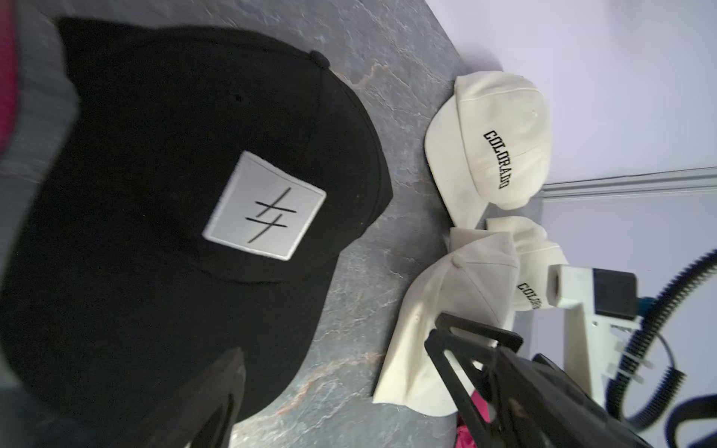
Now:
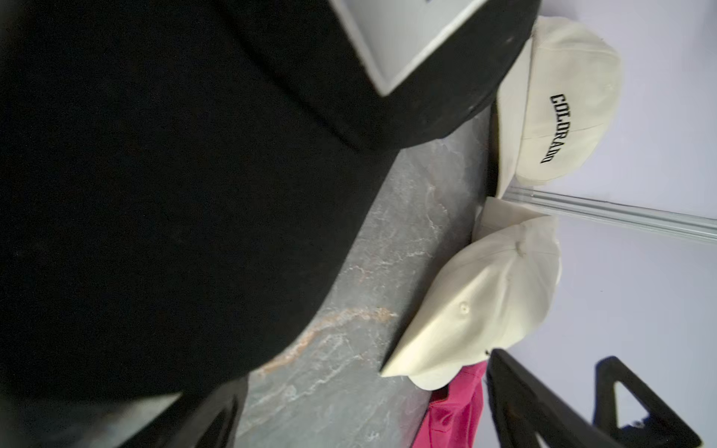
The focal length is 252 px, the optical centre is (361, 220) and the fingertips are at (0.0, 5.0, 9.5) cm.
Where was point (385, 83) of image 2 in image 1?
[284, 256]
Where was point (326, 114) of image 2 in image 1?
[260, 277]
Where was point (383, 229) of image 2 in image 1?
[348, 297]
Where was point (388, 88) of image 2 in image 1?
[287, 253]
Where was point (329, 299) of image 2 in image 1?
[313, 358]
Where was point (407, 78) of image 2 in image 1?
[296, 249]
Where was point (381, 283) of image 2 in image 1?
[360, 335]
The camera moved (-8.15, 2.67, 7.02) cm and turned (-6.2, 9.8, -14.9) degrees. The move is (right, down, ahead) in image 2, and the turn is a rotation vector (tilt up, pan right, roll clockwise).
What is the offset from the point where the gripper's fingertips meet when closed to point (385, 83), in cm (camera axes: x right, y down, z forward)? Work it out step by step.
Match in image 1: (284, 256)
Lens distortion: small
With the camera's turn undone = (284, 256) rotated by (6.2, -9.8, 14.9) degrees = (231, 202)
Shift in x = 231 - 385 = -154 px
Pixels from centre = 231 - 361 = -130 px
Depth = (focal length × move right - pixels from centre × move ahead) / shift = (252 × (-8.15) - (-130) × 7.02) / (-154) = (-2053.8 - (-912.6)) / (-154) = -1141.2 / (-154) = 7.4 cm
Right of the camera ≈ 0.7 cm
Down from the camera ≈ -3.8 cm
Offset = (right, down, depth) - fingertips = (0.7, -3.8, 7.4) - (0.0, 5.0, 9.5) = (0.7, -8.8, -2.1) cm
Between the fingers? no
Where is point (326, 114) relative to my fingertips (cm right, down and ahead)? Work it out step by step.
Match in image 1: (260, 277)
Lens distortion: small
With the camera's turn undone = (260, 277) rotated by (6.2, -9.8, 14.9) degrees = (199, 217)
Shift in x = 199 - 326 = -127 px
Pixels from centre = 199 - 361 = -162 px
Depth = (focal length × move right - pixels from centre × move ahead) / shift = (252 × (-8.15) - (-162) × 7.02) / (-127) = (-2053.8 - (-1137.24)) / (-127) = -916.56 / (-127) = 7.2 cm
Right of the camera ≈ -1.0 cm
Down from the camera ≈ -2.8 cm
Offset = (right, down, depth) - fingertips = (-1.0, -2.8, 7.2) - (0.0, 5.0, 9.5) = (-1.0, -7.8, -2.3) cm
Between the fingers? no
